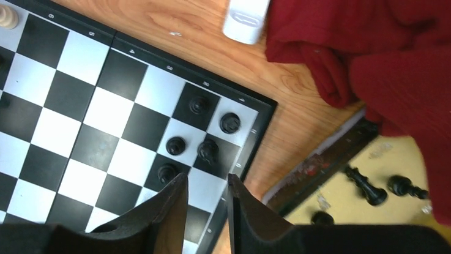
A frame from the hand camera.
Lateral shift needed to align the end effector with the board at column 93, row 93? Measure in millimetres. Left: 93 mm.
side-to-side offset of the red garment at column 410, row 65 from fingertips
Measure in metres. Right: 0.094 m.
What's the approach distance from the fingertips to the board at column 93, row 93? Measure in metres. 0.084 m.
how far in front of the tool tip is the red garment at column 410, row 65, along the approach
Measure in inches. 0.9 in.
